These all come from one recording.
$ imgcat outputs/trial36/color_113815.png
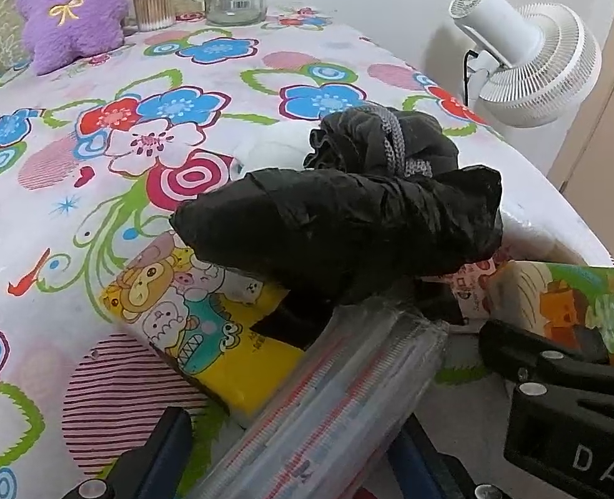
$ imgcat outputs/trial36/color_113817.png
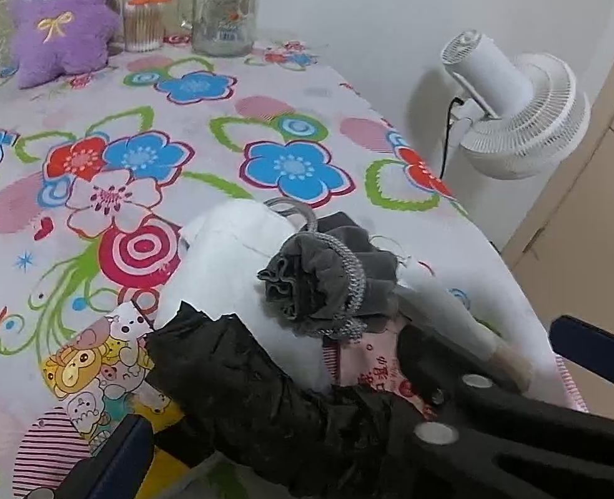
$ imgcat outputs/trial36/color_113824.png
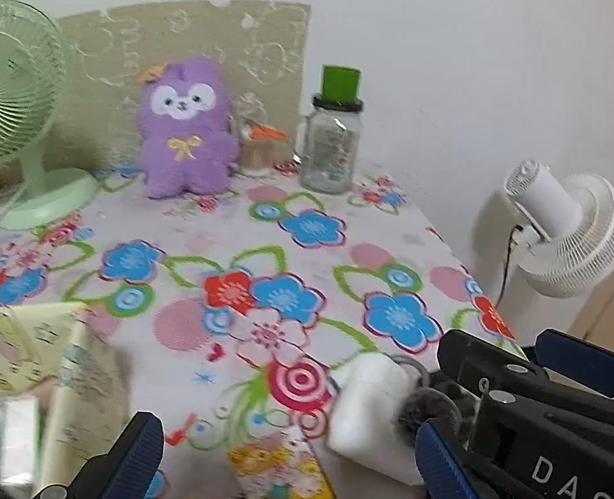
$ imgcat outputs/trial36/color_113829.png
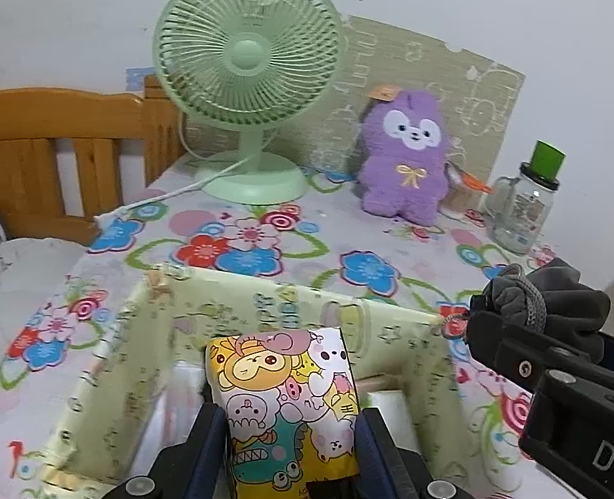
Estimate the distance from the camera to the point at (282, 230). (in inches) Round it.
19 inches.
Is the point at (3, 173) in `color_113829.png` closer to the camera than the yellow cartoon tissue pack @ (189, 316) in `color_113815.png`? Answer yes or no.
No.
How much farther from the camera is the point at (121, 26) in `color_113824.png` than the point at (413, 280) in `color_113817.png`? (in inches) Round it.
12 inches.
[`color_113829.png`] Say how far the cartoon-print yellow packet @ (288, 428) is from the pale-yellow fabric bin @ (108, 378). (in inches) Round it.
5 inches.
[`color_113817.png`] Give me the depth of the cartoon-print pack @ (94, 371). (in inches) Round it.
5 inches.
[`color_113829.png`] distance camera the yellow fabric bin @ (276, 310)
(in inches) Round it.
10 inches.
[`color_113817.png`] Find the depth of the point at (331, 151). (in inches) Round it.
12 inches.
